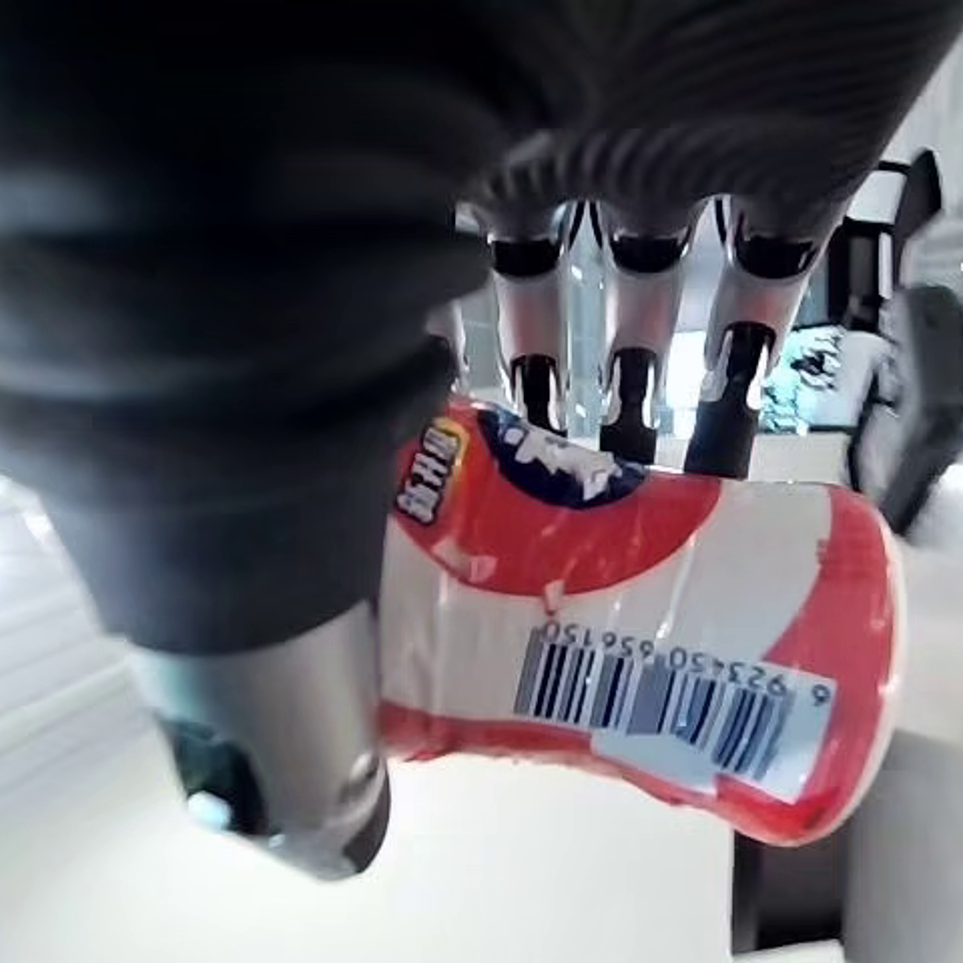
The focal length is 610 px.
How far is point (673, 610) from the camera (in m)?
0.101
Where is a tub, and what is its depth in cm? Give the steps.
Pixel: (643, 643)
Edge pixels: (606, 775), (676, 475)
Apparent size = √((676 − 606)² + (775 − 475)²) = 308 px
Real size ≈ 5.3 cm
Distance = focal length × real size / apparent size = 610 × 5.3 / 308 = 10.5 cm
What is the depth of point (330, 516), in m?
0.062
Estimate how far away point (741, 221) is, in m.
0.115
